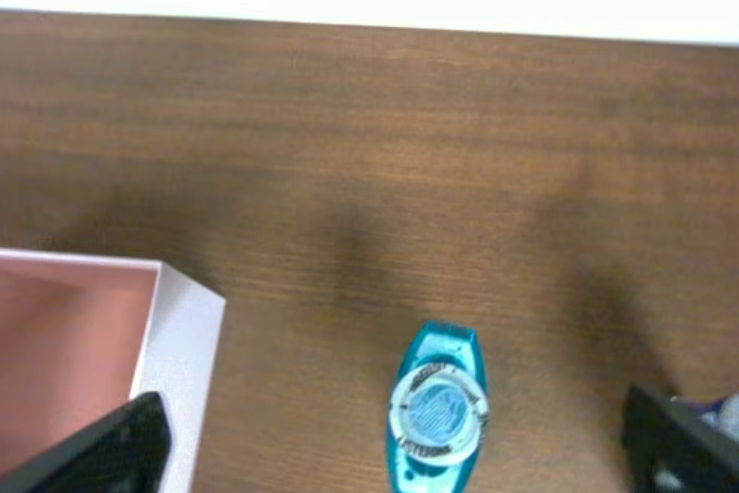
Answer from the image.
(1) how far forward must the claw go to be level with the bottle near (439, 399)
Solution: 49 mm.
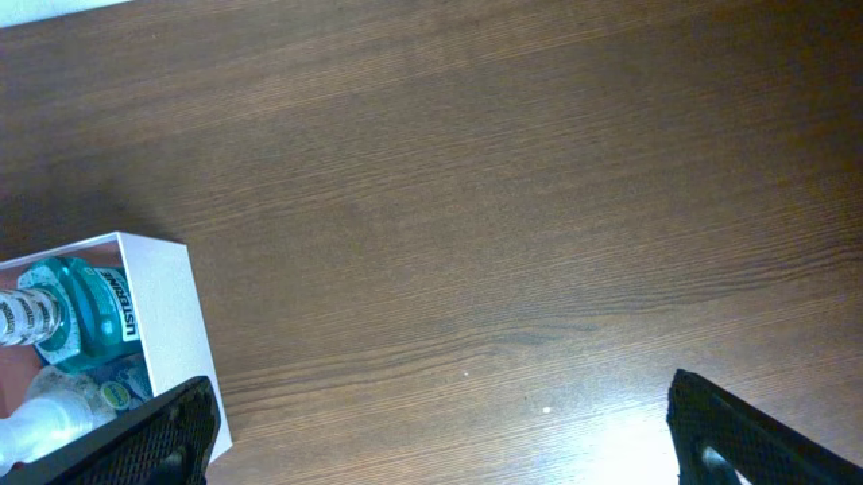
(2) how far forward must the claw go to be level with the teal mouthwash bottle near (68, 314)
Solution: 159 mm.
